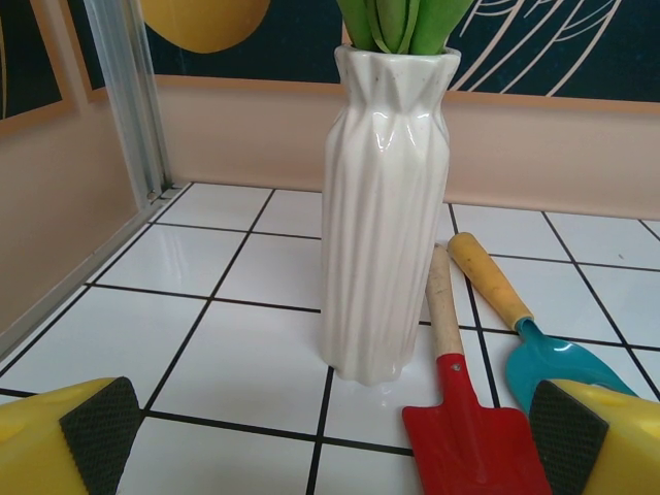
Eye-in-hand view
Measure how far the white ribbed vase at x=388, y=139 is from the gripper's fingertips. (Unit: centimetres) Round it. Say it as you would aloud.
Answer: Eleven centimetres
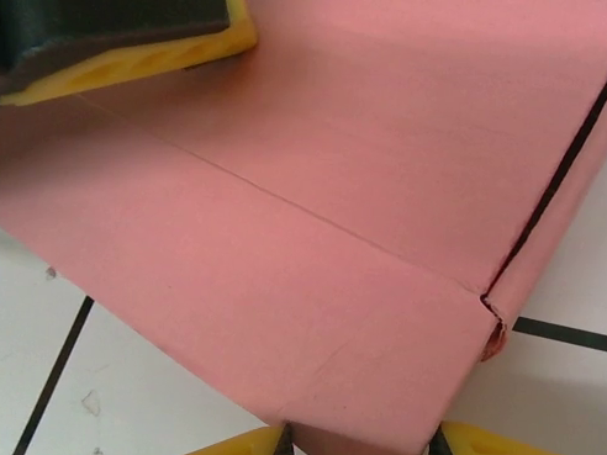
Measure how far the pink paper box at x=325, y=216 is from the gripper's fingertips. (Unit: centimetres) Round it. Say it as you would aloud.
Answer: Five centimetres
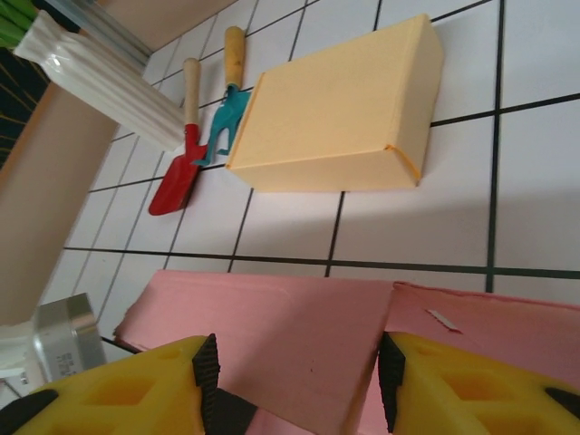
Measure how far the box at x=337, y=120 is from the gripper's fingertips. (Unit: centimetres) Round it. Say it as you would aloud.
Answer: Eighteen centimetres
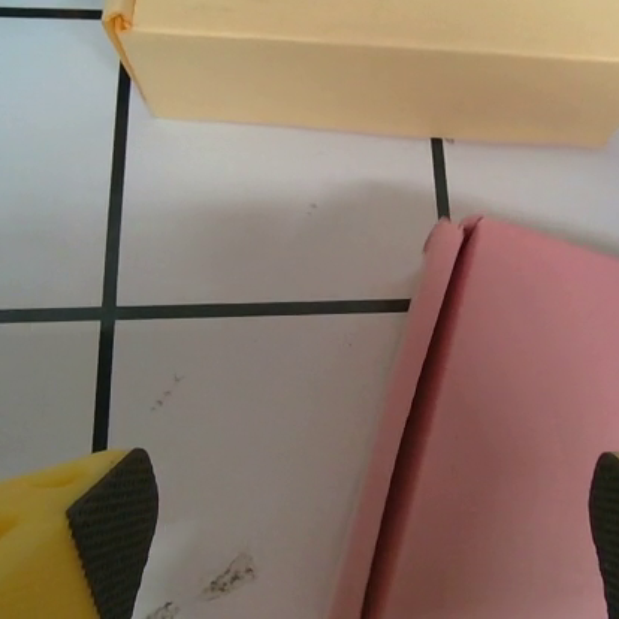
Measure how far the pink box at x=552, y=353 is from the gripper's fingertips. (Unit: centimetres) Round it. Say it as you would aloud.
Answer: Seven centimetres
